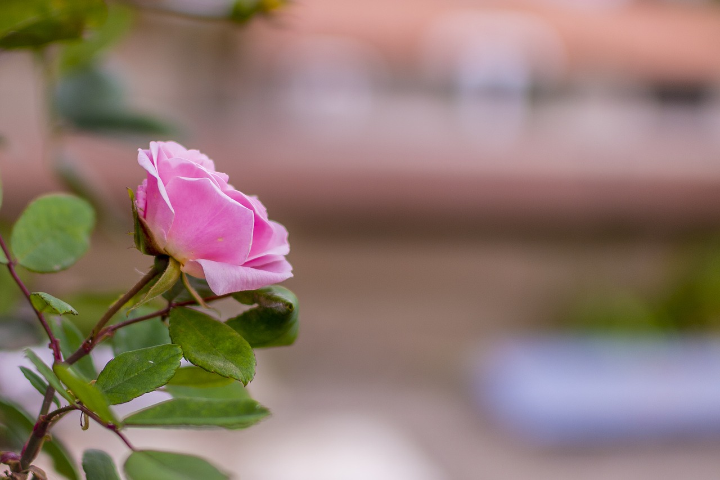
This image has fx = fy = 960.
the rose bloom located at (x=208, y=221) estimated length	0.062 meters
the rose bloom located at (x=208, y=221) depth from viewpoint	0.316 meters
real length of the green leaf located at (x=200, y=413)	0.050 meters
